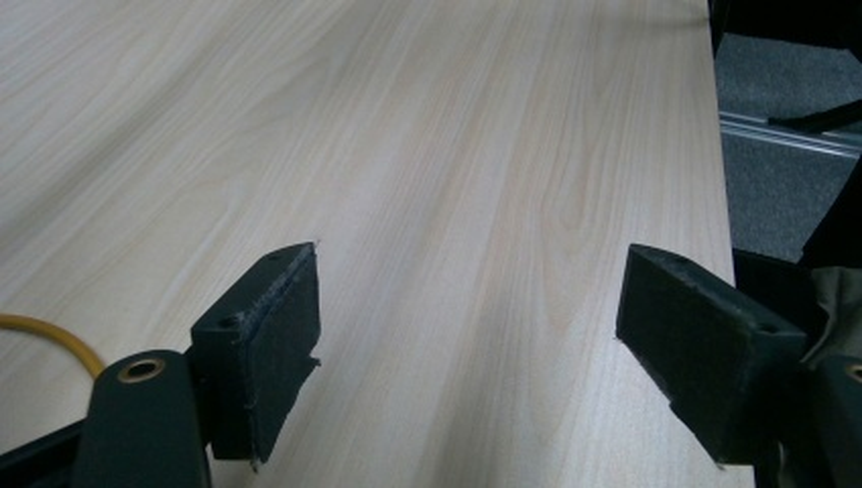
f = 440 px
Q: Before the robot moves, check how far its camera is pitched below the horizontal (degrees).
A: 55°
